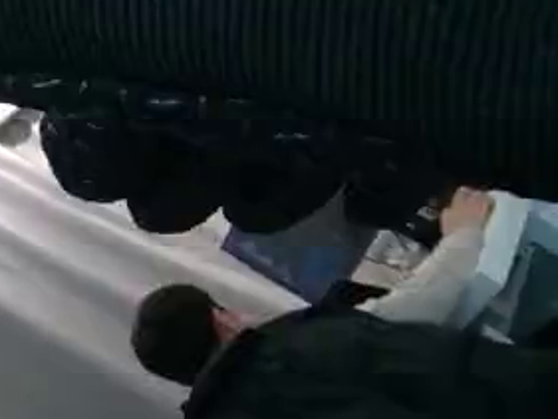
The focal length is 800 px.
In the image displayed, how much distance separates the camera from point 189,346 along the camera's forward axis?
4.945ft

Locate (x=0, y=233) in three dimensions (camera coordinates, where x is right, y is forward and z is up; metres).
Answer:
(-1.060, 2.956, -0.086)

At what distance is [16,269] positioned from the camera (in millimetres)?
2872

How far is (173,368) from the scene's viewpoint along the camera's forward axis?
1.524 meters

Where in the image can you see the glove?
(431,12)

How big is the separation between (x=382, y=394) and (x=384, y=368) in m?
0.038

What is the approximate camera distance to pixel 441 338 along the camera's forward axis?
120.0cm

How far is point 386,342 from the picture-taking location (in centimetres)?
120.5

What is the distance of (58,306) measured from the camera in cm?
281.3

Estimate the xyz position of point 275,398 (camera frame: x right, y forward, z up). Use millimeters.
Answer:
(-6, 1252, -299)

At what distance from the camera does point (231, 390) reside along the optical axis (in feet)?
4.313

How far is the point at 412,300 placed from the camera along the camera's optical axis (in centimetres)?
130.1

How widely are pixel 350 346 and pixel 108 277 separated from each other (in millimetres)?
1878
